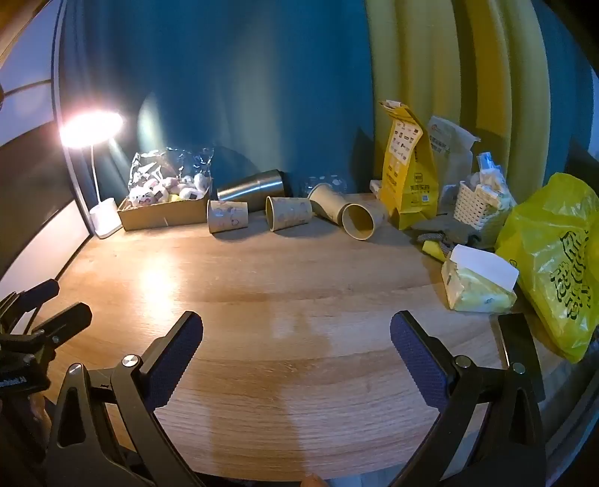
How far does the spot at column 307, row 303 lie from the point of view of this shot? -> Around 32.3 cm.
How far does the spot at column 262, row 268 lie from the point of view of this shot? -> Around 38.3 cm.
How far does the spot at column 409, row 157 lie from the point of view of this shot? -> Around 37.3 cm.
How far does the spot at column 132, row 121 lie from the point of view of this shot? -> Around 40.7 cm.
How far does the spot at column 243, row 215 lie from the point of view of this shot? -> Around 46.2 cm.
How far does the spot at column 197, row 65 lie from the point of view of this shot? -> Around 37.4 cm.
